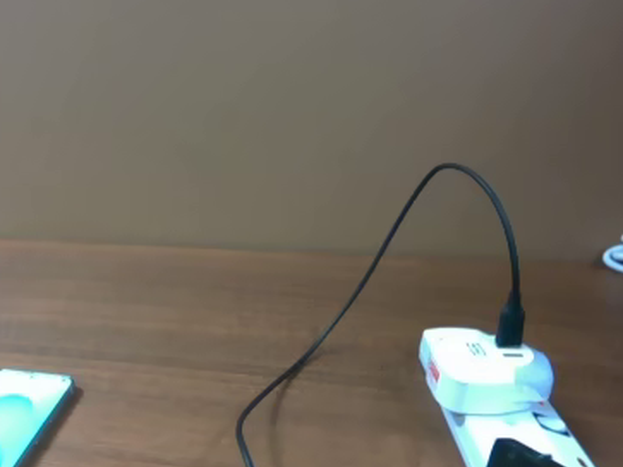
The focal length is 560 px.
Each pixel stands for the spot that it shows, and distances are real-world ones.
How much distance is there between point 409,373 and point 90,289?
31.4cm

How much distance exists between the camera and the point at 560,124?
1.960 feet

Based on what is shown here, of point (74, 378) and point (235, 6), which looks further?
point (235, 6)

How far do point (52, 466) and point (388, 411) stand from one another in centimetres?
22.8

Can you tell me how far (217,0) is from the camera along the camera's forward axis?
0.544m

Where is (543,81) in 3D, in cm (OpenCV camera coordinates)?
(21.6, -14.4, 58.2)

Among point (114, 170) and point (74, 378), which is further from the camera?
point (114, 170)

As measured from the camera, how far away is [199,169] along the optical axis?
24.05 inches

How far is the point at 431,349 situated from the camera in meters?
0.392

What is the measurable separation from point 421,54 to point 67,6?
355 mm

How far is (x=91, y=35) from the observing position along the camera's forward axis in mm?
553

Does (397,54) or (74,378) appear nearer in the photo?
(74,378)

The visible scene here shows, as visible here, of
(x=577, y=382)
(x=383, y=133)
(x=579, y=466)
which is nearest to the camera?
(x=579, y=466)

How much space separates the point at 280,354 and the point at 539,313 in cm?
24.7

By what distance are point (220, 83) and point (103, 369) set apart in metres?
0.315

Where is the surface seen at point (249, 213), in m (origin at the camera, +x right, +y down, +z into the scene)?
(-0.072, -0.022, 0.631)

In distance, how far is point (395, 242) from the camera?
2.120 feet

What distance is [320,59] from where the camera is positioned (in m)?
0.568

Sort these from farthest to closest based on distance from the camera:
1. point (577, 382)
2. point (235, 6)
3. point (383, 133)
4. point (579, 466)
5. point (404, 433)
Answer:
point (383, 133), point (235, 6), point (577, 382), point (404, 433), point (579, 466)

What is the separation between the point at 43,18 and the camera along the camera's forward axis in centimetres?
54.5

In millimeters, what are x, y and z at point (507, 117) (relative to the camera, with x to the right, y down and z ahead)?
(188, -113, 594)

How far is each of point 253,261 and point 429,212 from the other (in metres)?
0.198

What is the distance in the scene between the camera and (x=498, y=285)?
0.590 metres
